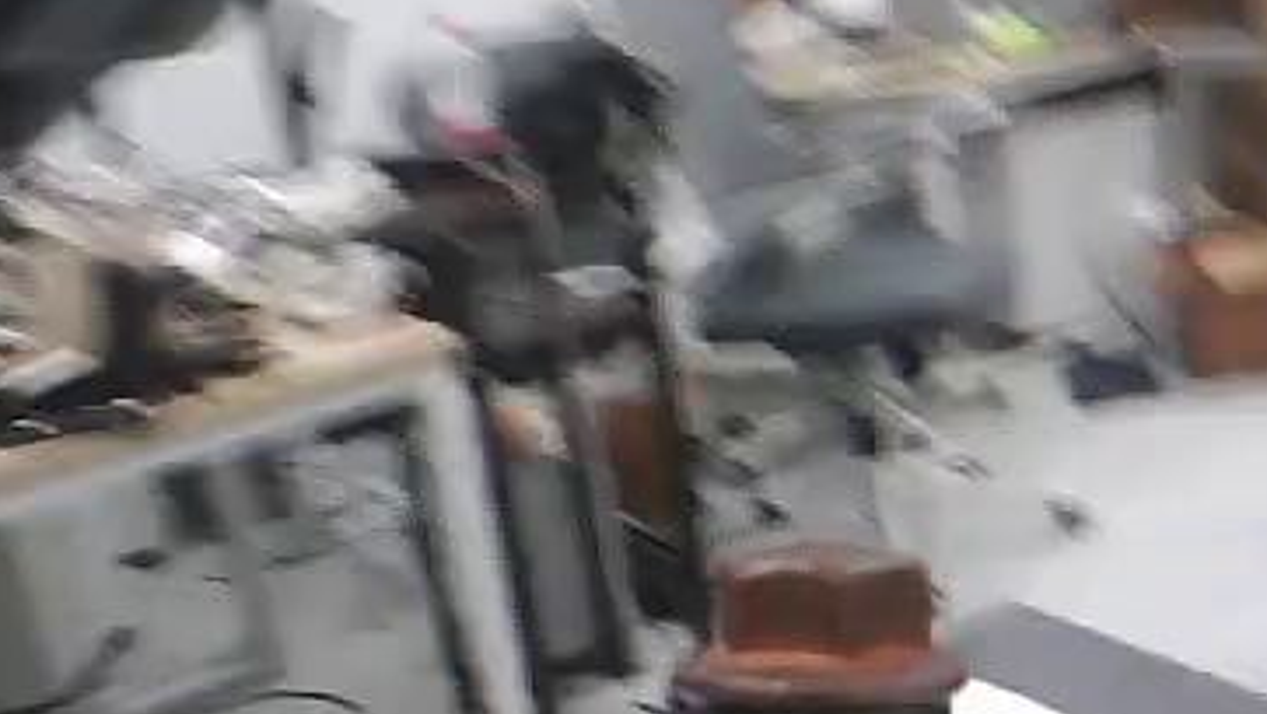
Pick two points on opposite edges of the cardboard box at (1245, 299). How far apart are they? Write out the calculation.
True size ≈ 30.7 cm
Edges: (1227, 224), (1263, 370)
Apparent size = √((1263 - 1227)² + (370 - 224)²) = 150 px
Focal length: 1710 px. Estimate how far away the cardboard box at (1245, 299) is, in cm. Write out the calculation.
Distance = focal length · true size / apparent size = 1710 · 30.7 / 150 = 350.0 cm
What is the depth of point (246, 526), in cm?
300.4
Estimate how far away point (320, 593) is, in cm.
323.2
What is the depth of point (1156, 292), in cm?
352.5
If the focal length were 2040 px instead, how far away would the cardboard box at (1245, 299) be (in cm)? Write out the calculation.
Distance = focal length · true size / apparent size = 2040 · 30.7 / 150 = 417.5 cm
